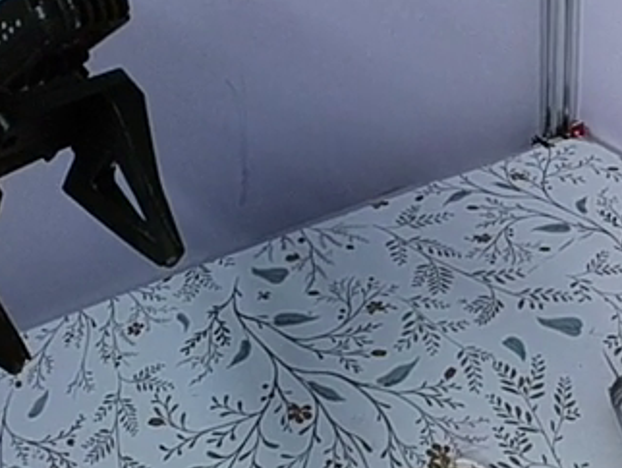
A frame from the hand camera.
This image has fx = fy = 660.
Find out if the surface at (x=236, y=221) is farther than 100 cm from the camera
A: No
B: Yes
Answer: A
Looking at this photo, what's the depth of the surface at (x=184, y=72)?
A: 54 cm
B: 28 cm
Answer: A
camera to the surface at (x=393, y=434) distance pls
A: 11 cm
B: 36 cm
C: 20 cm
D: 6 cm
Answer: B
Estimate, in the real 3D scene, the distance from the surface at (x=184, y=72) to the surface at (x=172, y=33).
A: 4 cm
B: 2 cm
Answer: A
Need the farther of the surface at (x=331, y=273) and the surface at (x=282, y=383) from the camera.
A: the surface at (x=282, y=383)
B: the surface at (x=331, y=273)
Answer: B
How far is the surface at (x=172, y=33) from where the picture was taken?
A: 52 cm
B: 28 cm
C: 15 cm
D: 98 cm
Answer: A
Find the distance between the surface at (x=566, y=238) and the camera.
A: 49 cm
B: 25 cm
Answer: A
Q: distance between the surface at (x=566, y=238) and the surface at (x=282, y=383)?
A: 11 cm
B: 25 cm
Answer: B
